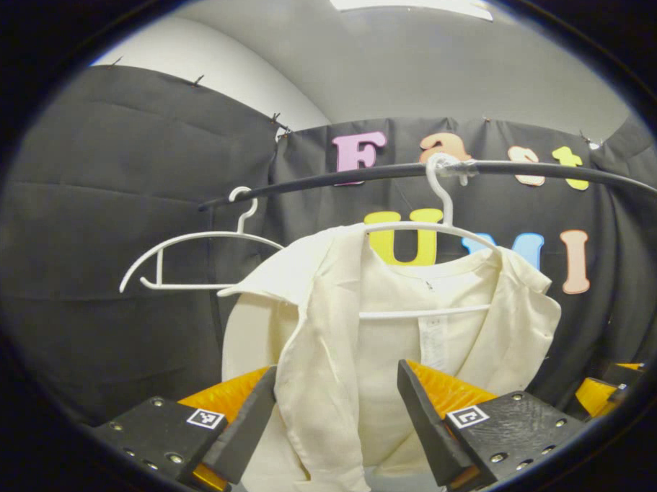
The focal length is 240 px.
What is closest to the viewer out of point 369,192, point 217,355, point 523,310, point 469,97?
point 523,310

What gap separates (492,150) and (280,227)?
1037mm

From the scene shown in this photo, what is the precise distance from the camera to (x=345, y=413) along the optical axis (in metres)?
0.154

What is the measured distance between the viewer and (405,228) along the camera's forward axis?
0.221 meters

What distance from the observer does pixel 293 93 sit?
6.063 ft

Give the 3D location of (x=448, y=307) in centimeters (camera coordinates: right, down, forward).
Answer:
(14.6, 8.5, 24.5)

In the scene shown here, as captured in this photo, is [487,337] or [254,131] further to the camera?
[254,131]

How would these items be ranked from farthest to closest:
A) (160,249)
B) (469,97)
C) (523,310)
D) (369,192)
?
(469,97), (369,192), (160,249), (523,310)

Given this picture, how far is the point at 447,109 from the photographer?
1.986m

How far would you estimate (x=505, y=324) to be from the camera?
0.211 meters

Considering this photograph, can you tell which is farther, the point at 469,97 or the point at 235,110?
the point at 469,97

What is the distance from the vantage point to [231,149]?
0.981 metres

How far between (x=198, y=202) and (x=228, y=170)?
10.14 inches

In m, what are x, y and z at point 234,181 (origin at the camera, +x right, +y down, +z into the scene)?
(-0.444, -0.346, 0.989)

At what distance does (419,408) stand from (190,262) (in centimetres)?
89.0

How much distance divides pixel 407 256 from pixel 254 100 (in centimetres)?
164.4

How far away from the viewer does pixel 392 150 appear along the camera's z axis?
3.336 feet

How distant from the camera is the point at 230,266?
0.917 meters

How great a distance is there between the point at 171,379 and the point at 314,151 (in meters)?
1.387

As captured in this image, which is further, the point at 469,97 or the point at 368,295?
the point at 469,97

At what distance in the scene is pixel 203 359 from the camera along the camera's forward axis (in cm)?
70.8

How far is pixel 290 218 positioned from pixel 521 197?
0.988 metres

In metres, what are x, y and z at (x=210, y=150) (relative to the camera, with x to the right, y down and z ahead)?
(-0.543, -0.499, 0.878)
